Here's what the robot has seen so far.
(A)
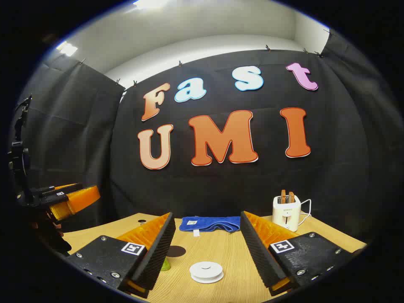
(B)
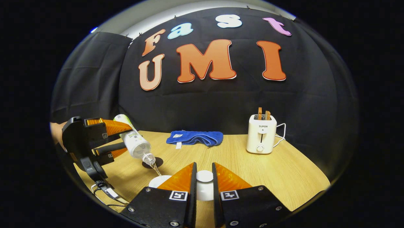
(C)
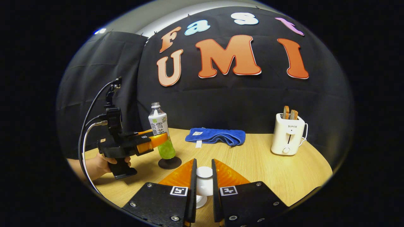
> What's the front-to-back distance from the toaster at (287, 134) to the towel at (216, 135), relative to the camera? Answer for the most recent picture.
22.7 cm.
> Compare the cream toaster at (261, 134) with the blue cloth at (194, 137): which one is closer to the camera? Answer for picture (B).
The cream toaster.
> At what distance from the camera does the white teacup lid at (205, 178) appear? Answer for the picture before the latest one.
10.1 cm.
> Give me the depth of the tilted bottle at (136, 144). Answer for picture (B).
16.3 cm.
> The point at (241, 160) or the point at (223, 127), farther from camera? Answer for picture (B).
The point at (223, 127).
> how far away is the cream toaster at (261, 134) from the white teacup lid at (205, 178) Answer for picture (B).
29.9 cm.
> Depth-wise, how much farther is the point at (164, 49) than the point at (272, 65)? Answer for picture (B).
19.5 cm.
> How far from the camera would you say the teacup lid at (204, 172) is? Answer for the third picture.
11.0 cm.
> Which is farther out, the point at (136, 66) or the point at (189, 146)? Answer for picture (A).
The point at (136, 66).
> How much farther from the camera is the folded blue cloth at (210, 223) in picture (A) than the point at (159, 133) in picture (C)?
30.8 cm.
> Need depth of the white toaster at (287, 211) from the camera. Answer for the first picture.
36.0 cm.
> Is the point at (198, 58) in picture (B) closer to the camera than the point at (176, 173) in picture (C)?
No.
